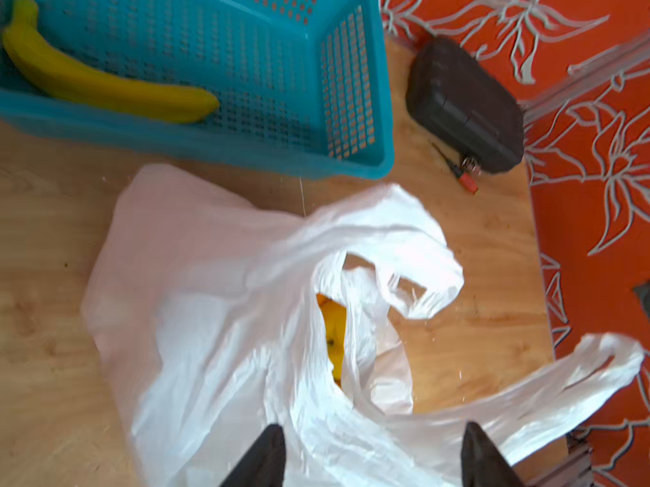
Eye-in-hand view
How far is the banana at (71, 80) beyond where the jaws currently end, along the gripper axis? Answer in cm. 23.5 centimetres.
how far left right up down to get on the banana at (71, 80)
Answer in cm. Left 24.0 centimetres, up 8.9 centimetres.
